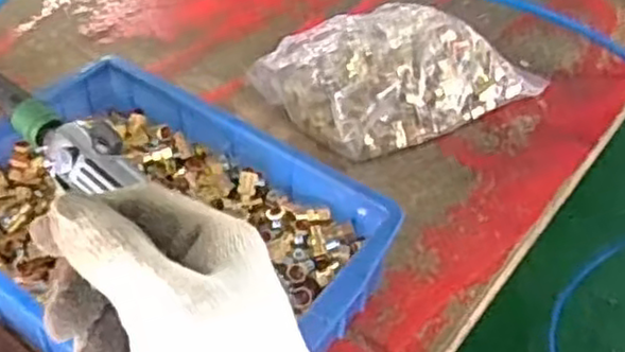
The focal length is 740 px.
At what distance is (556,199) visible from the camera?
2.020 feet

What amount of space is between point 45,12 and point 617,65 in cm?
60.8

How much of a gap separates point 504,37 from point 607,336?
2.767ft

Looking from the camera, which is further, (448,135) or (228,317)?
(448,135)

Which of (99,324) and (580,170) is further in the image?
(580,170)

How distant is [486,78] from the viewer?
2.251 ft

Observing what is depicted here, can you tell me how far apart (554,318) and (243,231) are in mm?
1252

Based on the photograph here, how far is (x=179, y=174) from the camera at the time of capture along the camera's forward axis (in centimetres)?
54.5

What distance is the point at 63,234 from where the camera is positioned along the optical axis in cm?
29.2

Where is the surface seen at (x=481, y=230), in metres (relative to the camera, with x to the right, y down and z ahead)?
(0.131, 0.042, 0.591)

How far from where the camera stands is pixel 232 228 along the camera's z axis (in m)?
0.314

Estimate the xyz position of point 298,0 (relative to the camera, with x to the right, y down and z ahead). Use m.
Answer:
(-0.016, -0.199, 0.827)

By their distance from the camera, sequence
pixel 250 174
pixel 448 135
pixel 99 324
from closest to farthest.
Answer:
pixel 99 324, pixel 250 174, pixel 448 135

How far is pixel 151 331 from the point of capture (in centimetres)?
27.5

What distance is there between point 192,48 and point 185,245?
0.487 m

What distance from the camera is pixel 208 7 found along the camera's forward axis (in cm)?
81.1

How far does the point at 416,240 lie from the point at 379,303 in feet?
0.224

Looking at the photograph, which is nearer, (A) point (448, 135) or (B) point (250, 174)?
(B) point (250, 174)

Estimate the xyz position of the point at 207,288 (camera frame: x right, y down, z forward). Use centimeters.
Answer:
(-4.0, 4.2, 27.9)

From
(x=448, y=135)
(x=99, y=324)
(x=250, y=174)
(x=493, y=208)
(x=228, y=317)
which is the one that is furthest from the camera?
(x=448, y=135)

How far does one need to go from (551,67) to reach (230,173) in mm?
389

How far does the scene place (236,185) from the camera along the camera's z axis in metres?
0.528

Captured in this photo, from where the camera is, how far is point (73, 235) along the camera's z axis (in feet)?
0.954
